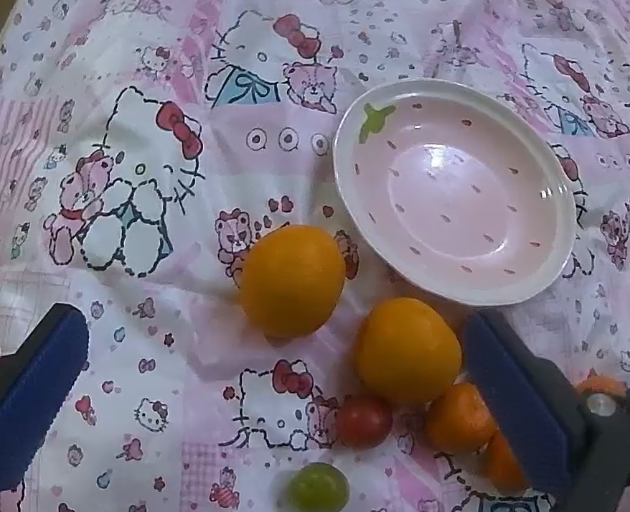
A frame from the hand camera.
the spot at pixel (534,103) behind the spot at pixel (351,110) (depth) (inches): 3
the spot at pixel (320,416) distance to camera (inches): 9
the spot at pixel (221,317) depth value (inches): 10
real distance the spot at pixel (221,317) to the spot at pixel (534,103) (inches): 14
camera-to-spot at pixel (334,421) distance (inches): 9
